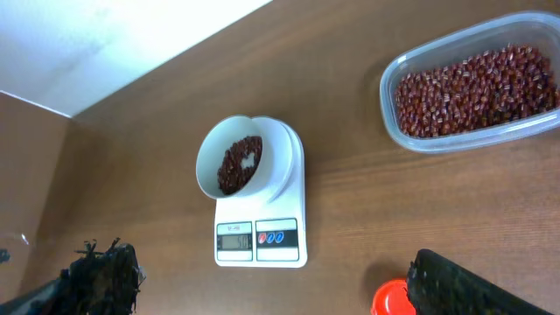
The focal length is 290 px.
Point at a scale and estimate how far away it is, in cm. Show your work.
Location: (259, 221)
Opposite edges: (249, 117), (253, 266)
Size in the image = √((253 − 249)² + (266 − 117)²) = 149 px
Real size ≈ 20.8 cm
Distance = focal length × real size ÷ size in the image = 290 × 20.8 ÷ 149 = 40.5 cm
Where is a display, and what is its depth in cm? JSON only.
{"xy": [234, 241], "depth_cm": 42.1}
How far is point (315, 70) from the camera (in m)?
0.470
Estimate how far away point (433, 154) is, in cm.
33.2
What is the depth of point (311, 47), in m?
0.491
